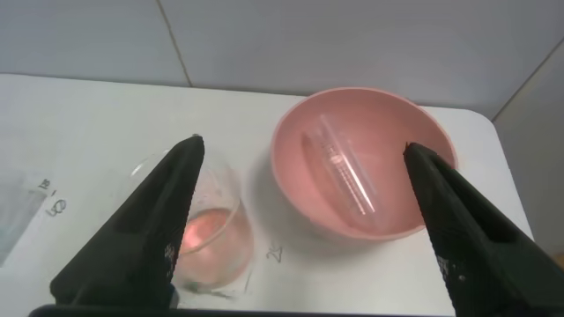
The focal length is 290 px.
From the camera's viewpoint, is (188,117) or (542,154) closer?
(188,117)

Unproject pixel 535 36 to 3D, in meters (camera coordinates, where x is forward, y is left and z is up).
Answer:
(0.272, -0.245, 0.120)

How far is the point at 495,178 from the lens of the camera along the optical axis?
0.985ft

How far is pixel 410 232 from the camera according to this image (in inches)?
7.55

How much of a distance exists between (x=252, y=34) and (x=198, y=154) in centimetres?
24.3

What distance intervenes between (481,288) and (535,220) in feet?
2.199

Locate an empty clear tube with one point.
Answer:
(346, 173)

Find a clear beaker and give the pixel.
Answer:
(198, 233)

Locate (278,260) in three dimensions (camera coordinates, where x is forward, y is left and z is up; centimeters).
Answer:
(25.9, 0.2, -8.9)

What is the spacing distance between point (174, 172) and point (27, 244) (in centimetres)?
28.5

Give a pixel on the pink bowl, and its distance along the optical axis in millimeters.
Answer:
(291, 198), 210 millimeters

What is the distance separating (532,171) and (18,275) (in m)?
0.659

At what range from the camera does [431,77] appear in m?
0.328

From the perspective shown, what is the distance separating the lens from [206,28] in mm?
319

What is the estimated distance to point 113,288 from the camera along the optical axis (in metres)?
0.065

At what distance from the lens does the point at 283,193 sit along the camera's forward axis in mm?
213

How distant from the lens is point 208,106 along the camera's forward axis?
0.373m

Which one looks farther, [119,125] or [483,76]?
[119,125]

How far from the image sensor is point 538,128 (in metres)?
0.363

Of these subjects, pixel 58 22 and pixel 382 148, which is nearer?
pixel 382 148
